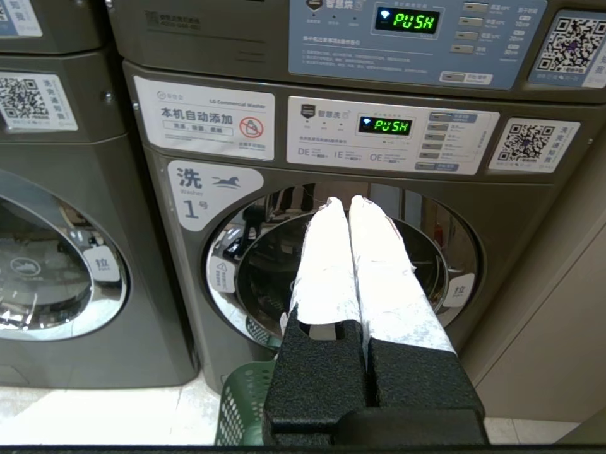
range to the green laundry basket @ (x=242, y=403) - 95 cm
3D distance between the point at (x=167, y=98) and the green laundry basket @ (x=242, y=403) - 71 cm
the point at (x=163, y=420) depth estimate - 115 cm
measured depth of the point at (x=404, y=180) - 61 cm
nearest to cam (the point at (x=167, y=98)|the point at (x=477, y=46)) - the point at (x=477, y=46)
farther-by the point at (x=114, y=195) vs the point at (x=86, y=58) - 15 cm
